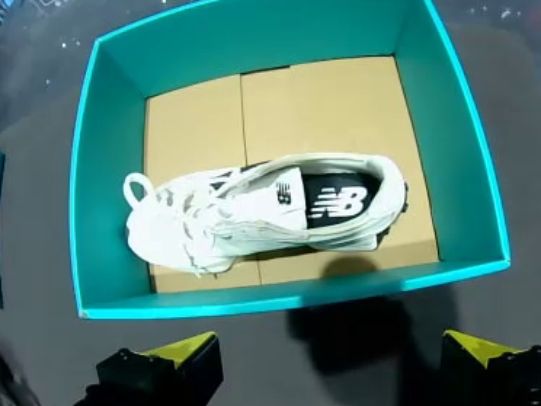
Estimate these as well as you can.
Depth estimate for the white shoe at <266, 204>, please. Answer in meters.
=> 0.257 meters
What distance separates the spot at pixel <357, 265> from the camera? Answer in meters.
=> 0.328 meters
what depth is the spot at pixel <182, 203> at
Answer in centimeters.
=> 28.8 centimeters
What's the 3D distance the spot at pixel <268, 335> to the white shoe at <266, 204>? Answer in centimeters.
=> 16.8 centimeters
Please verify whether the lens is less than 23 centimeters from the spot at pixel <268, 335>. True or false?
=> false
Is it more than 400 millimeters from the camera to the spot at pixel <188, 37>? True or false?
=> false
